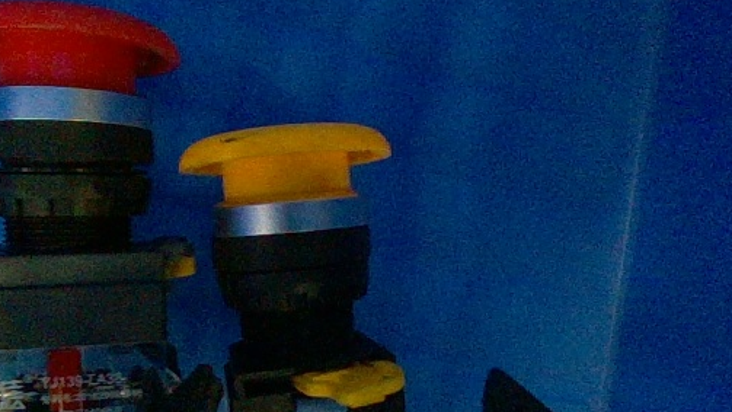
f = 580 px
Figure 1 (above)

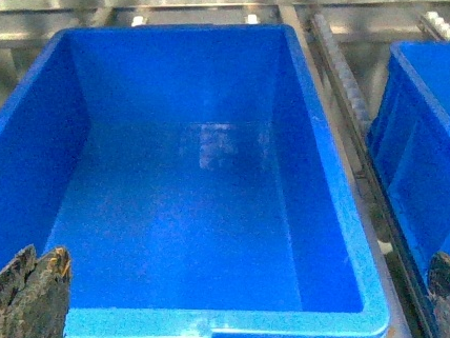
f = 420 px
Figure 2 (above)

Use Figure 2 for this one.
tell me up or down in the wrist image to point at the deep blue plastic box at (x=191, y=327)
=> Move down in the image.
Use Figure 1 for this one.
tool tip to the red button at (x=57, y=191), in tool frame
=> Go 0.049 metres left, 0.030 metres up and 0.016 metres forward.
